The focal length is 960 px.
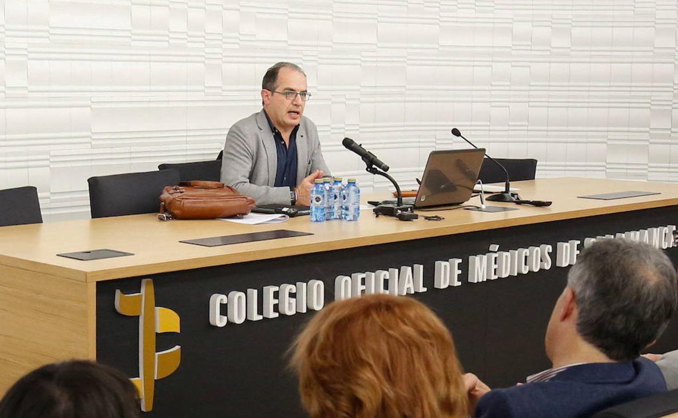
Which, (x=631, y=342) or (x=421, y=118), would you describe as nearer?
(x=631, y=342)

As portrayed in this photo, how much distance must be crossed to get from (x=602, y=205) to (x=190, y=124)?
245cm

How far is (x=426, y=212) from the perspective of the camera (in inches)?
166

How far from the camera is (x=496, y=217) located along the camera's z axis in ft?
13.3

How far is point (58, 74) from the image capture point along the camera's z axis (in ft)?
16.5

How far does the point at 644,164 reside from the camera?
295 inches

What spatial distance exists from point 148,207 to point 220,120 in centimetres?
175

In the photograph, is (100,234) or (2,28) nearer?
(100,234)

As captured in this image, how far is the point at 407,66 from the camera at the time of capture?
677 cm

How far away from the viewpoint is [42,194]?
5090mm

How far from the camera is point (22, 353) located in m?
2.88

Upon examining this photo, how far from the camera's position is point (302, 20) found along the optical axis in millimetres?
6105

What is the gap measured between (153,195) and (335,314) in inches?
111

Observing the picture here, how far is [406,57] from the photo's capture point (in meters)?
6.75

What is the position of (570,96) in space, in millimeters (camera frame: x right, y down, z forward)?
(1791, -869, 7469)

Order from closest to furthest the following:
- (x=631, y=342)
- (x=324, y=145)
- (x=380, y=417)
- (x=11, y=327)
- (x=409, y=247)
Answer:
1. (x=380, y=417)
2. (x=631, y=342)
3. (x=11, y=327)
4. (x=409, y=247)
5. (x=324, y=145)

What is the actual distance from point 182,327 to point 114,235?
57 cm

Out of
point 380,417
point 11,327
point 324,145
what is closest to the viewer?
point 380,417

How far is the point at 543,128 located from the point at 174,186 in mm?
4205

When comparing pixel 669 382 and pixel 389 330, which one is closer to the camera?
pixel 389 330

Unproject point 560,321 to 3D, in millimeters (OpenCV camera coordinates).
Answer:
(466, 237, 2025)

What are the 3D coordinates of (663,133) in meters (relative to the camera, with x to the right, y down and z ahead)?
(2.51, -0.59, 7.46)

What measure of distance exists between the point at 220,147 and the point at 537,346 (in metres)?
2.44
